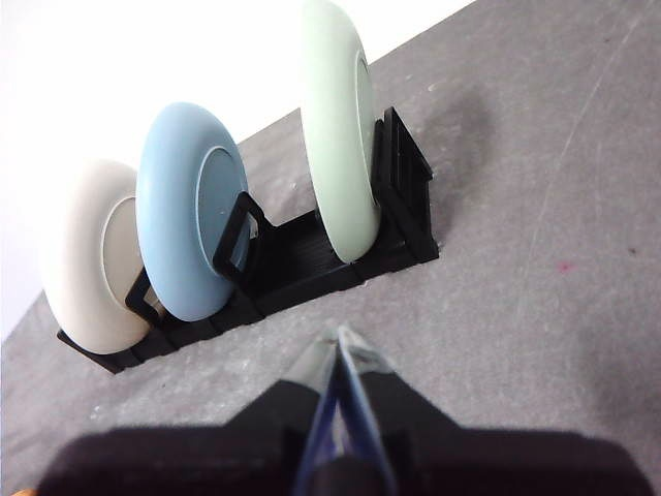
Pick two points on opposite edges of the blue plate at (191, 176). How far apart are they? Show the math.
Physical size ≈ 17.7 cm
Edges: (173, 314), (203, 109)
Size in pixels = √((203 − 173)² + (314 − 109)²) = 207 px
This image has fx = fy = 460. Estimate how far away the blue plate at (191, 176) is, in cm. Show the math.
Depth = focal length × physical size ÷ size in pixels = 460 × 17.7 ÷ 207 = 39.3 cm
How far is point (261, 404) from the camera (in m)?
0.09
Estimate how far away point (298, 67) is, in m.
0.28
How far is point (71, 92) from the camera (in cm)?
84.0
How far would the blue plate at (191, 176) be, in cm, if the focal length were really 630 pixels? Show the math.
Depth = focal length × physical size ÷ size in pixels = 630 × 17.7 ÷ 207 = 53.9 cm
